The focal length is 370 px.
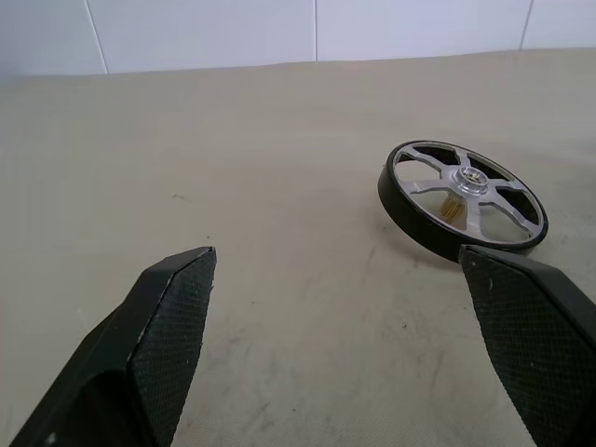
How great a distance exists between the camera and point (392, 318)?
0.493ft

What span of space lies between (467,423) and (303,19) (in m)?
0.56

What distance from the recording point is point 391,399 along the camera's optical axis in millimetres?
121

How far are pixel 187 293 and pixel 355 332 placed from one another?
0.08 meters

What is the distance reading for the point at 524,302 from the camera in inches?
2.94

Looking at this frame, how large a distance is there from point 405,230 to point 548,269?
3.80 inches

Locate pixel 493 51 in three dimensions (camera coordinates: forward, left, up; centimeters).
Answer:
(61.1, -32.6, 29.5)

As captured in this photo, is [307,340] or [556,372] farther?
[307,340]

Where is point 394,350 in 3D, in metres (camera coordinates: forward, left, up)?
(0.137, -0.035, -0.047)

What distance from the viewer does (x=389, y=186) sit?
0.586 feet

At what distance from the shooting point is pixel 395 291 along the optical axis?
0.16 m

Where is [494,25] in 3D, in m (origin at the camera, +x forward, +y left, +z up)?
(0.588, -0.317, 0.327)

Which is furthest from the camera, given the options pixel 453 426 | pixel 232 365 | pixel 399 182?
pixel 399 182

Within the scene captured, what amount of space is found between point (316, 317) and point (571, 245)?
5.65 inches

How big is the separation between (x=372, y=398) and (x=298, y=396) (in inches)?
0.98

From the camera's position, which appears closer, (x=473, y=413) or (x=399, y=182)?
(x=473, y=413)

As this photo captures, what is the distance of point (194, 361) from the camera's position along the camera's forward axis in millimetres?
85

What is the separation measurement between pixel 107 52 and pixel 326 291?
0.55m

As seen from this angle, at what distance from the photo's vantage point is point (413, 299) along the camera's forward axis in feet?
0.52

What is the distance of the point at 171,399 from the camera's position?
71mm

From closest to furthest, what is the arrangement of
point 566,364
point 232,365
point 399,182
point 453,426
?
point 566,364 → point 453,426 → point 232,365 → point 399,182

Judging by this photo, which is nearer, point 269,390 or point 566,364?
point 566,364

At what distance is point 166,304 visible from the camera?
7.0 centimetres
